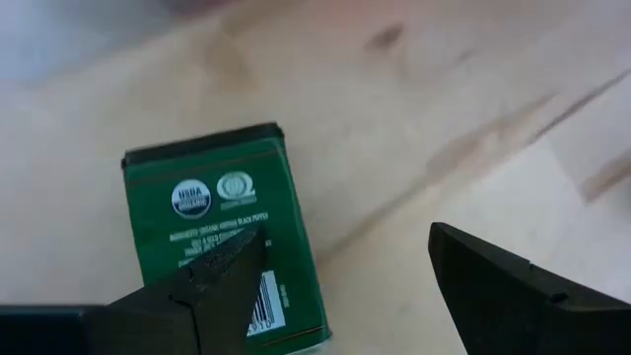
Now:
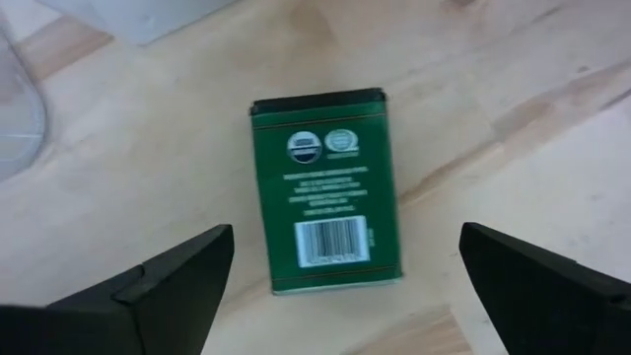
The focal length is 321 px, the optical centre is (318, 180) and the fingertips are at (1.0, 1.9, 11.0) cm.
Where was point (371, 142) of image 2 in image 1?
[269, 183]
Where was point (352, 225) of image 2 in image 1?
[258, 284]
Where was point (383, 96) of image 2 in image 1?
[278, 131]
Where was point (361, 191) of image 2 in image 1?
[264, 242]
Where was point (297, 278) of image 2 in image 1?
out of view
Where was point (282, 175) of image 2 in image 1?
[168, 235]
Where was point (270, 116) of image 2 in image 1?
[147, 167]
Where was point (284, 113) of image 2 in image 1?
[164, 162]
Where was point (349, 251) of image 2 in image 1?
[261, 319]
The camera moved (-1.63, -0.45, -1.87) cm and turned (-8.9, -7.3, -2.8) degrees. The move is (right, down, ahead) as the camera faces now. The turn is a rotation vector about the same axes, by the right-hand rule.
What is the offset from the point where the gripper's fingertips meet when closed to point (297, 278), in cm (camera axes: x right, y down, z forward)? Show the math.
Same point in image 1: out of view, so can't triangulate
Depth by eye: about 12.8 cm
Right of the camera = (x - centre x) * depth / focal length = (297 - 318) * 12.8 / 321 = -0.8 cm
Down from the camera = (y - centre y) * depth / focal length = (278 - 180) * 12.8 / 321 = 3.9 cm
From the fingertips = (right, down, depth) - fingertips = (-0.8, 3.9, 12.8) - (1.0, 1.9, 11.0) = (-1.8, 2.0, 1.8) cm
Between the fingers? no
